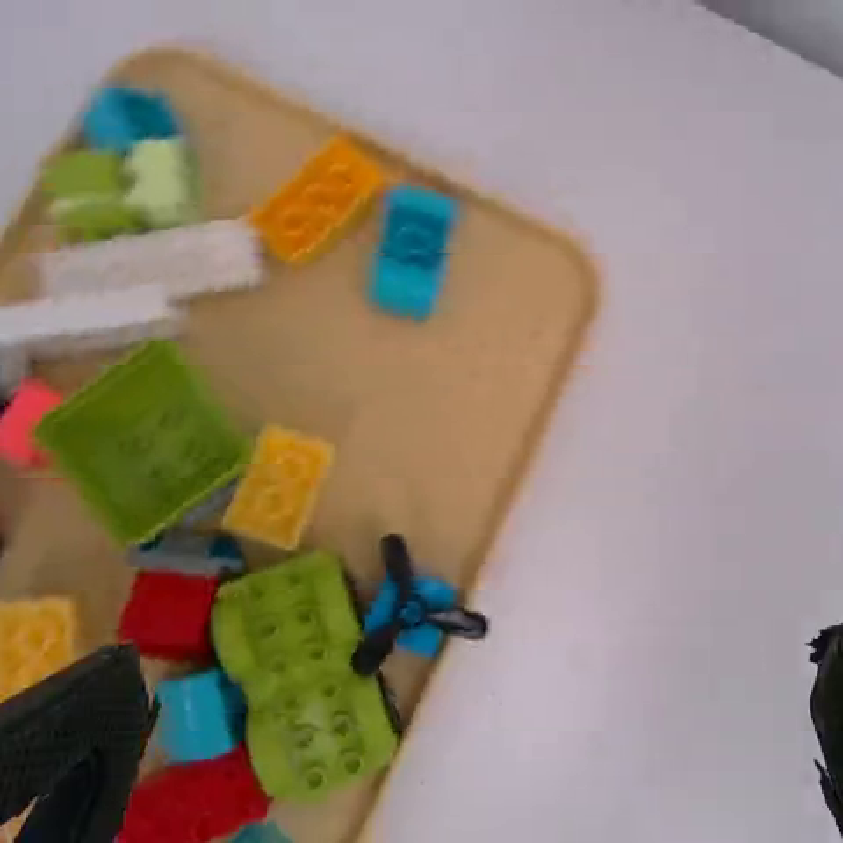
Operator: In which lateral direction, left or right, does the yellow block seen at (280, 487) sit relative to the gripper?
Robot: left
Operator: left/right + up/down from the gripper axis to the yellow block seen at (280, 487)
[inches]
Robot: left 3.4 in / down 3.2 in
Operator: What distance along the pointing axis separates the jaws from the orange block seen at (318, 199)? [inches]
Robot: 10.6 in
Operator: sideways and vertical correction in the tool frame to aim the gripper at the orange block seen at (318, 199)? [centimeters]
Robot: left 7.6 cm / up 2.7 cm
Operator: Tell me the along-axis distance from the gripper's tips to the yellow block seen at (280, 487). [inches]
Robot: 7.4 in
